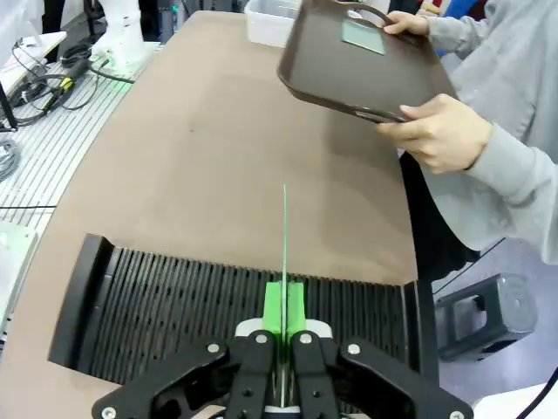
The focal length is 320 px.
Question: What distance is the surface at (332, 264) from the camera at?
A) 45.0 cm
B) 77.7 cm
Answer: A

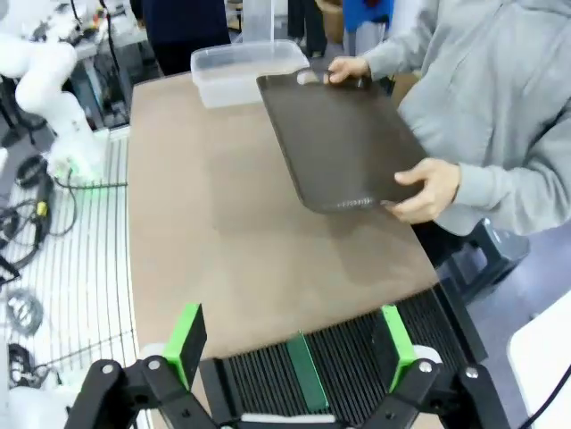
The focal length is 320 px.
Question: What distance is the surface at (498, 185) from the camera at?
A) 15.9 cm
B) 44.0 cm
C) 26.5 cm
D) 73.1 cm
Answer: B

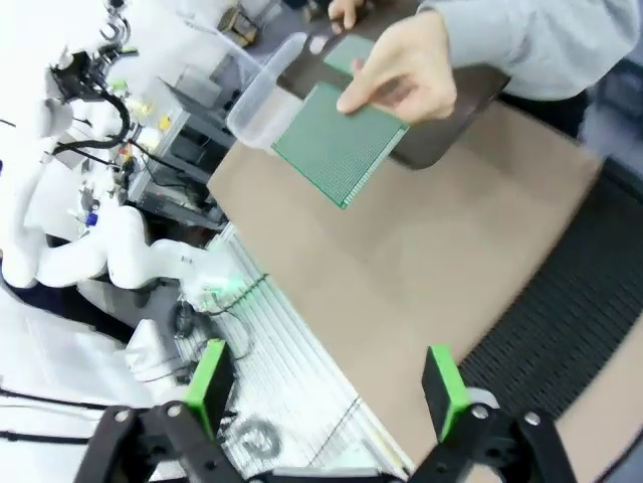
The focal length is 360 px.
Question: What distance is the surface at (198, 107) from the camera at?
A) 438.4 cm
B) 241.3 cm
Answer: B

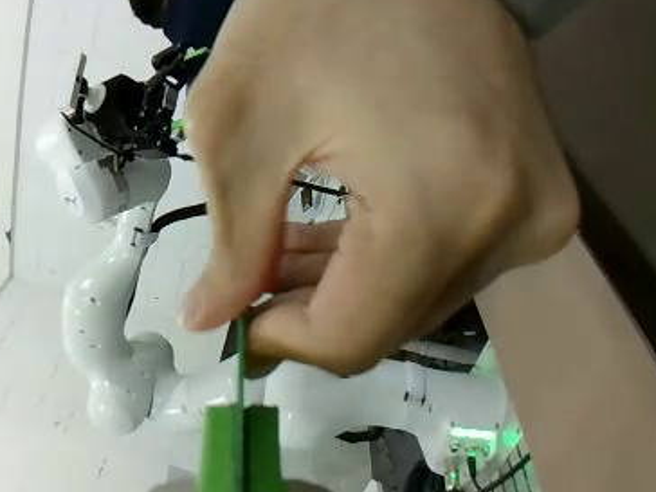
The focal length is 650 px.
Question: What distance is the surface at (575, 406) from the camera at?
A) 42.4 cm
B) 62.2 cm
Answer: B

